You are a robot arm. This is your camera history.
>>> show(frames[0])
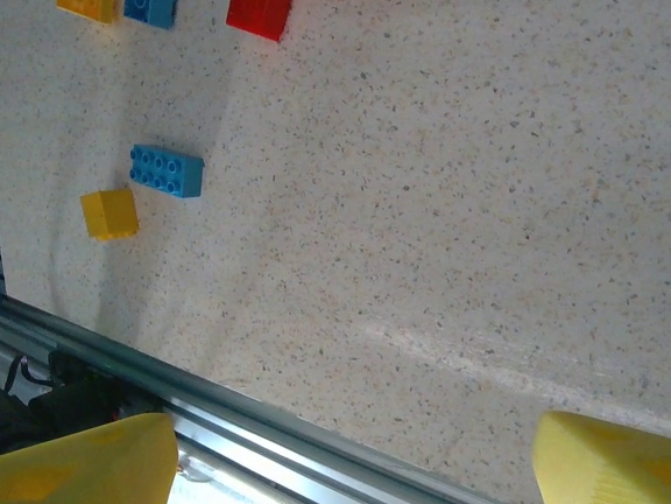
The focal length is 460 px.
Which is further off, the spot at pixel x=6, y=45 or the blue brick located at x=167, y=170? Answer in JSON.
{"answer": "spot at pixel x=6, y=45"}
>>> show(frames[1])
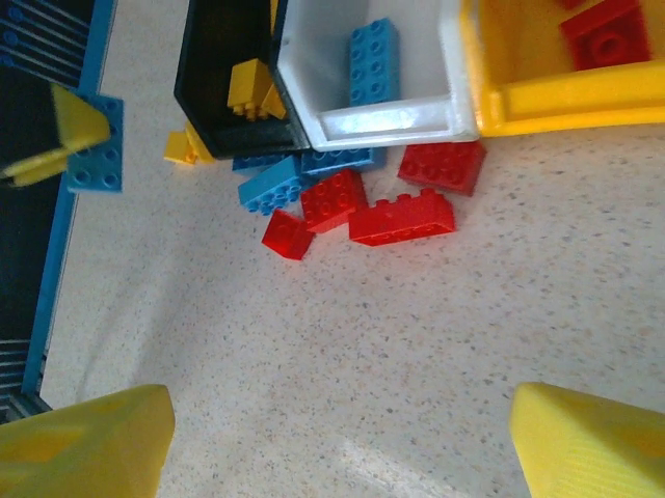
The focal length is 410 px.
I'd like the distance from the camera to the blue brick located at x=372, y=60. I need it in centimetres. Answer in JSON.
{"answer_cm": 29}
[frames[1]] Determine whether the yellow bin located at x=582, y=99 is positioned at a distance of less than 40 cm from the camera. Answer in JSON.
{"answer": true}
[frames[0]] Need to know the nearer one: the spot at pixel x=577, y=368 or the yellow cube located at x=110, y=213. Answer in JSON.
{"answer": "spot at pixel x=577, y=368"}
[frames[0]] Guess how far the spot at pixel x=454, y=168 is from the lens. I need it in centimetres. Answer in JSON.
{"answer_cm": 26}
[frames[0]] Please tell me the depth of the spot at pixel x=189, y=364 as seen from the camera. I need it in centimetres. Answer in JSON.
{"answer_cm": 42}
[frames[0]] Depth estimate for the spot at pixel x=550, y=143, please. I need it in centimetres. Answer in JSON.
{"answer_cm": 23}
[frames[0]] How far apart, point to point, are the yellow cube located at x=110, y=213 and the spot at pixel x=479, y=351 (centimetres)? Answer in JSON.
{"answer_cm": 33}
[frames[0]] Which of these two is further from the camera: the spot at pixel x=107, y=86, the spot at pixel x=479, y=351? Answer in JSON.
{"answer": "spot at pixel x=107, y=86"}
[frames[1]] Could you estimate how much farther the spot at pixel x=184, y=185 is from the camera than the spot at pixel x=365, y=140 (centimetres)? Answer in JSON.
{"answer_cm": 17}
